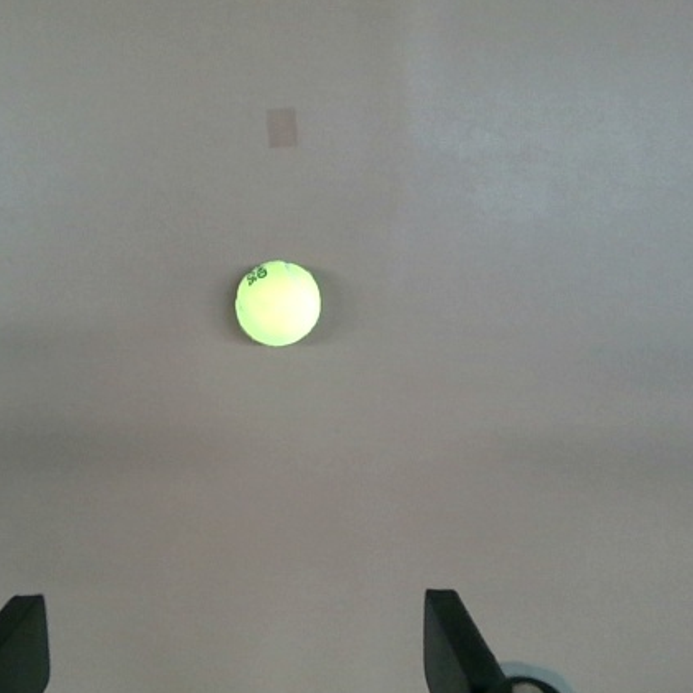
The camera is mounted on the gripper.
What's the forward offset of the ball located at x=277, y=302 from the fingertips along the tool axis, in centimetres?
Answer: Close to 33.6 centimetres.
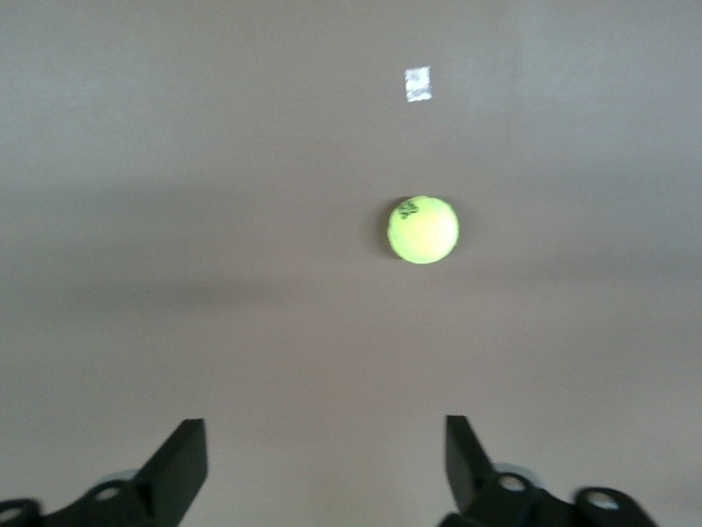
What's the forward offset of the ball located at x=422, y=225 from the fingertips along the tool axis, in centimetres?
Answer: Close to 25.5 centimetres.
